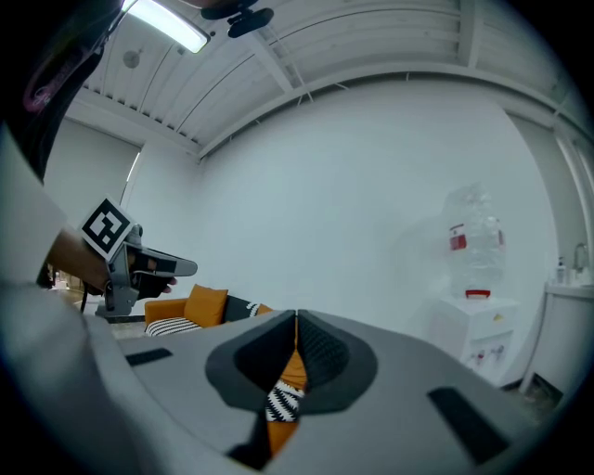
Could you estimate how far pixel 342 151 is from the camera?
0.910m

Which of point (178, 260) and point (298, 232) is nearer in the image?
point (178, 260)

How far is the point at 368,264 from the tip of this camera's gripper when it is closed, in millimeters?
741

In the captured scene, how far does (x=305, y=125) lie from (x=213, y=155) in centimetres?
184.5

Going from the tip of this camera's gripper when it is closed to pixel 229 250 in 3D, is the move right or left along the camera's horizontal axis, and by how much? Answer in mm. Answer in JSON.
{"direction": "left", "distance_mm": 666}

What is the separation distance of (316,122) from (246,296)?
1.691 meters

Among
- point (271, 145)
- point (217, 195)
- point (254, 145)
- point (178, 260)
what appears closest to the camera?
point (178, 260)

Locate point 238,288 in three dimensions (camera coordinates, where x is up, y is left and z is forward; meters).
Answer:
(-0.441, 0.525, 1.156)

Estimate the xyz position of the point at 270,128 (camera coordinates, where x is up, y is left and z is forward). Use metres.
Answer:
(1.321, 0.323, 1.385)

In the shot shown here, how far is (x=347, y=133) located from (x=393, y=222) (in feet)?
2.584

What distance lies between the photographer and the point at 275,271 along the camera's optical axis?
1.004m

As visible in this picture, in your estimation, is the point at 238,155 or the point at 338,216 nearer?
the point at 338,216

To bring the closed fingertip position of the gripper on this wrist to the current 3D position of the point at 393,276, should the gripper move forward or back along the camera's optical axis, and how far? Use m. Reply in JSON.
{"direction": "forward", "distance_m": 0.542}

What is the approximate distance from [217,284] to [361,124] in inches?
78.19

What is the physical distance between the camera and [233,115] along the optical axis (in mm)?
1516

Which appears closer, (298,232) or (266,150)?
(298,232)

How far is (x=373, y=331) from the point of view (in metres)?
0.067

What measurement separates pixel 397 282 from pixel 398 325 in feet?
0.776

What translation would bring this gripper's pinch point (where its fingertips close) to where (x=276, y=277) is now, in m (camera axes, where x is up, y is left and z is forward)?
(-0.226, 0.151, 0.885)

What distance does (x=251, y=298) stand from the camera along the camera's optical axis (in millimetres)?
1068

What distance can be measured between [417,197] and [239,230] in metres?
1.395

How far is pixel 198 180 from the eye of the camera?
2.061 meters

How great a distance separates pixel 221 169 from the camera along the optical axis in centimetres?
173.8

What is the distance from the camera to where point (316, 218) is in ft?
3.018

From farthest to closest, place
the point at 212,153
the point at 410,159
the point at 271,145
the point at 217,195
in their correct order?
the point at 212,153, the point at 217,195, the point at 271,145, the point at 410,159

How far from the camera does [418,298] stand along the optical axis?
1.852 ft

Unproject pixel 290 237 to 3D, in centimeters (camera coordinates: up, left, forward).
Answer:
(1.2, 4.9, 98.8)
